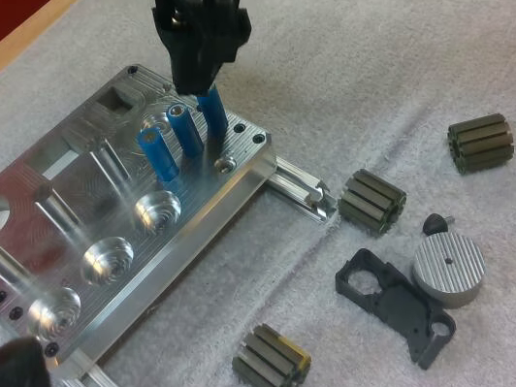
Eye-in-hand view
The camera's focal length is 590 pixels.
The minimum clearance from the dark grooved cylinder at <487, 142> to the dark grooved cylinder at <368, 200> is 2.2 inches.
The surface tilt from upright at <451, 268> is 88 degrees.
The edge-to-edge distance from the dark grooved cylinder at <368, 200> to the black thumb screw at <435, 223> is 0.7 inches.
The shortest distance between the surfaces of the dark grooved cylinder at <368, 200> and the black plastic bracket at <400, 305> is 0.6 inches.
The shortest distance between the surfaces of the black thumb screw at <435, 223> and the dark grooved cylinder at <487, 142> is 1.6 inches.
